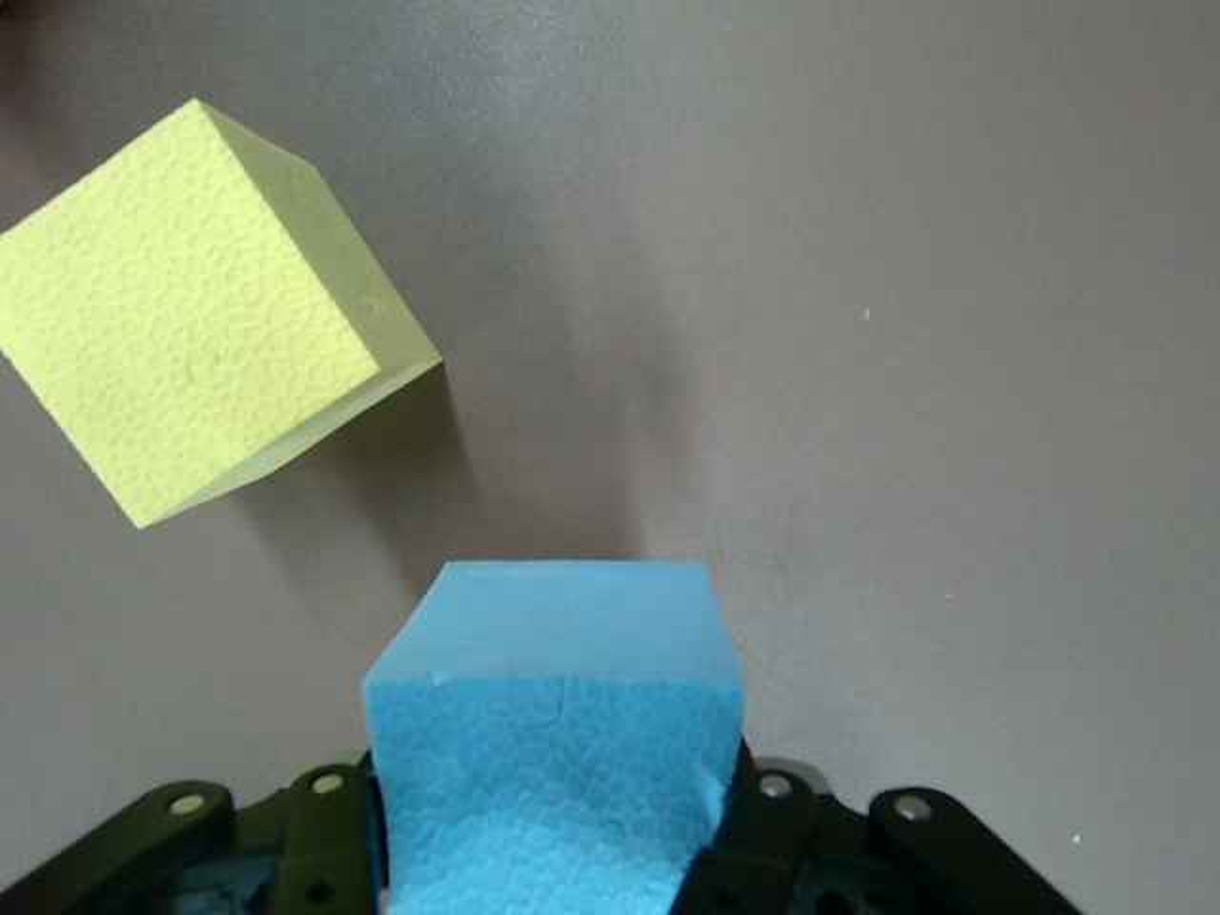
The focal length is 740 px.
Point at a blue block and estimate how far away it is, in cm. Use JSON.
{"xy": [553, 704], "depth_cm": 11.4}
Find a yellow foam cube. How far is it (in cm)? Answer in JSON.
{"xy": [201, 319], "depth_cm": 14.2}
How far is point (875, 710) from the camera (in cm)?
23.0
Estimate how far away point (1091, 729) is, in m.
0.234
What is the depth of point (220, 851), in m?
0.106
